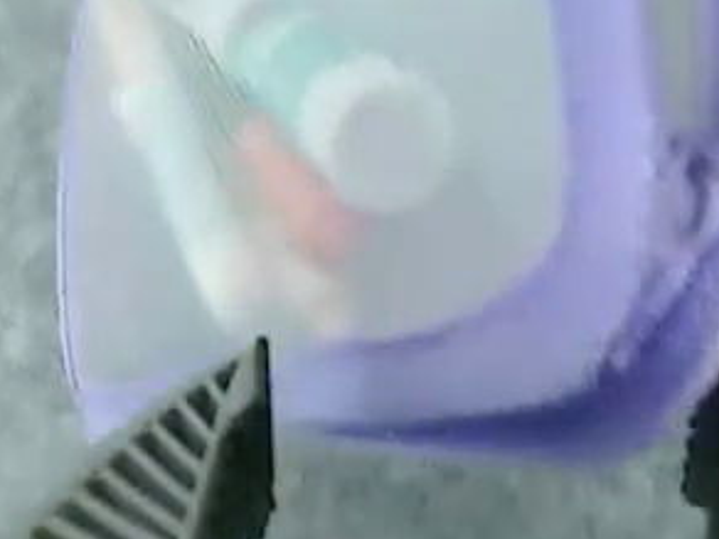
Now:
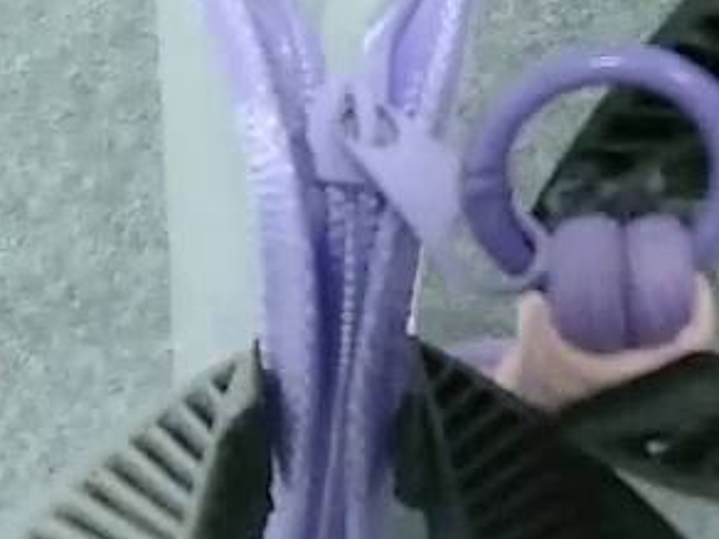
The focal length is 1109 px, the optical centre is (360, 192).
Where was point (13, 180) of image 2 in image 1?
out of view
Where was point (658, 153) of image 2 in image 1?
moved
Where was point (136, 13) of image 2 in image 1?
out of view
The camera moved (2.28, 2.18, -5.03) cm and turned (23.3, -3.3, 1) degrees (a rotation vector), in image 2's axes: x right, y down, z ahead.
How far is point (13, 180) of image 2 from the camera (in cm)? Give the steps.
In image 1: out of view, so can't triangulate
Estimated depth ~ 42.1 cm
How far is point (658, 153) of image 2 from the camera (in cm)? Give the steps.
In image 1: it moved, so can't triangulate
Estimated depth ~ 10.8 cm
